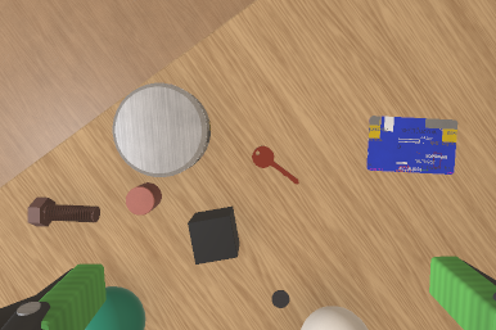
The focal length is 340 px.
Q: how far left or right do the fingers have to go to be in line with the block
Measure in inches.
A: Estimate: 1.5 in to the left.
Q: Do you know how far the fingertips are from the cylinder at x=143, y=198? Measure in inches.
A: 9.2 in.
Q: In its own camera frame, must the tool tip rise or drop to point straight at the card?
A: It has to go up to point at the card.
Q: From the fingertips, how far forward (along the gripper axis) is the card? Measure in inches.
A: Still 9.1 in.
Q: Can you see if the coin is left of the fingertips?
A: No
Q: How far do I shift left or right to line up with the can at x=161, y=129? Measure in inches.
A: Something like 3.3 in to the left.
Q: Does the robot need to move its hand up or down, as its camera sees things, to point at the can at x=161, y=129?
A: It has to go up to point at the can at x=161, y=129.
Q: How far ahead, along the approach direction, is the coin from the gripper fingers? Measure in inches.
A: Roughly 8.6 in ahead of the tips.
